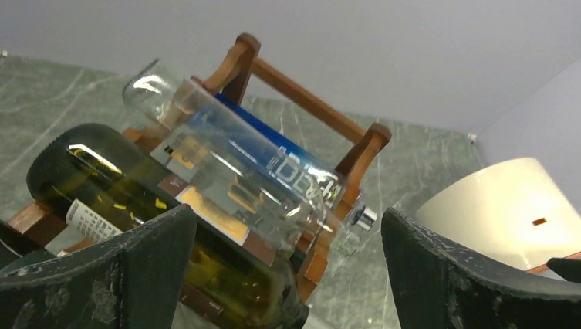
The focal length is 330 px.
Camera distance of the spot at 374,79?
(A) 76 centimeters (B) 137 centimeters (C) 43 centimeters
A
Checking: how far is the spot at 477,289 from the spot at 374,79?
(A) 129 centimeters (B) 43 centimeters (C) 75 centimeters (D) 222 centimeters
C
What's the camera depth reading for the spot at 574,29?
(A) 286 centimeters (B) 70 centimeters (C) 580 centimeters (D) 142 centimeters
B
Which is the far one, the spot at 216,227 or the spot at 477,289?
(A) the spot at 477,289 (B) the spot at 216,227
B
